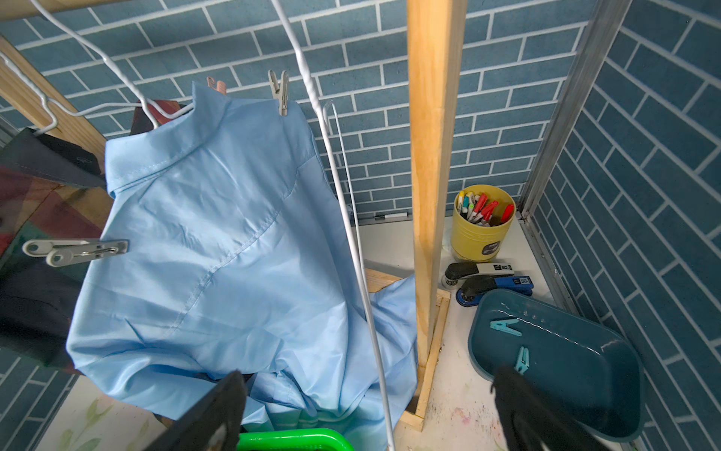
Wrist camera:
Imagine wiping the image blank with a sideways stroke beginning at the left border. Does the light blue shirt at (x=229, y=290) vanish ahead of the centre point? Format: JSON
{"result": "yes"}
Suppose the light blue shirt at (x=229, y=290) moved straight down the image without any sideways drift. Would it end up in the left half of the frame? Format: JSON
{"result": "yes"}
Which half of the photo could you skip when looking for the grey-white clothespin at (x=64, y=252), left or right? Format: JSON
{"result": "right"}
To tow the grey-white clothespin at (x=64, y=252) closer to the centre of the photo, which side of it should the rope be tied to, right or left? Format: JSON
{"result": "right"}
